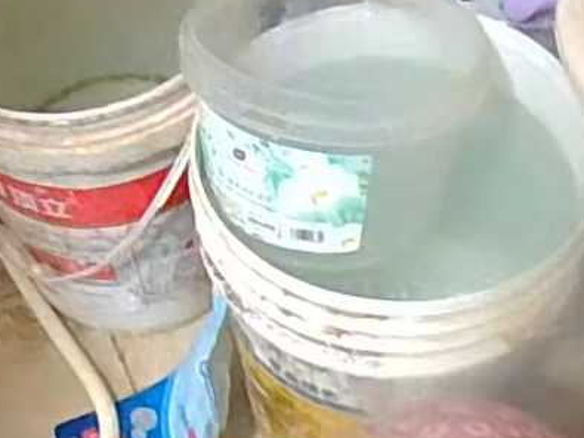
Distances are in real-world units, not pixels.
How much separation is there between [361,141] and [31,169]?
1.014 feet

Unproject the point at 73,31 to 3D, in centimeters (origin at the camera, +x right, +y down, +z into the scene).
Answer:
(-22.8, -19.3, 99.3)

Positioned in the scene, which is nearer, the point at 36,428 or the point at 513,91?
the point at 513,91

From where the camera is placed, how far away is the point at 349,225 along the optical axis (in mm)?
649

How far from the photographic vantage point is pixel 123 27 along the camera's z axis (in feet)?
3.306

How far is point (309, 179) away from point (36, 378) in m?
0.477

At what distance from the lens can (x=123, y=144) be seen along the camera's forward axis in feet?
2.509

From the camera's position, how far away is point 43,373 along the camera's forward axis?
37.99 inches

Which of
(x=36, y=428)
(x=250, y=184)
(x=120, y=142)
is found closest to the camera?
(x=250, y=184)

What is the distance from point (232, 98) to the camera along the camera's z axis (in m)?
0.609

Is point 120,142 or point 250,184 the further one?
point 120,142

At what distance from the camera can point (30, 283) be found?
1015mm

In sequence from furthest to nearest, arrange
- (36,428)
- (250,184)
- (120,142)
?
(36,428), (120,142), (250,184)

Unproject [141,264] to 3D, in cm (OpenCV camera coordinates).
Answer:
(-14.7, 4.4, 91.2)

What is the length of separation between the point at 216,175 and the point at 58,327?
16.56 inches

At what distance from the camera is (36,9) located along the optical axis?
96.5 cm

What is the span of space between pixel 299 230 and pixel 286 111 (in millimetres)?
96

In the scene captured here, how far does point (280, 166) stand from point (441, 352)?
0.560ft

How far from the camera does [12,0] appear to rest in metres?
0.951

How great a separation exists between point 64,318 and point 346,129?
527mm

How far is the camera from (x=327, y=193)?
630mm

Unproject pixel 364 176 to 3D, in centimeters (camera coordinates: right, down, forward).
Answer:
(4.8, -2.7, 62.2)

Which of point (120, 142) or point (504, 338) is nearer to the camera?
point (504, 338)
